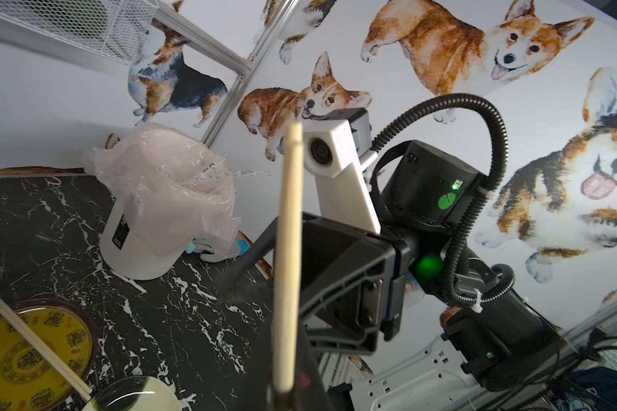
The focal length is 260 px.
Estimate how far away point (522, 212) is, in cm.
57.5
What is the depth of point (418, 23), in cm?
65.4
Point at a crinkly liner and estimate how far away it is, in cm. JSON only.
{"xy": [169, 193], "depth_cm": 40.6}
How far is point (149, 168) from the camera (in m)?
0.41
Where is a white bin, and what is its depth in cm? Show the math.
Pixel: (137, 253)
Endpoints: (105, 230), (166, 271)
Size in the image = √((166 - 105)² + (271 - 230)²) = 73 px
Real size ≈ 13.9 cm
Distance = focal length · real size / size in the image = 260 · 13.9 / 73 = 49.5 cm
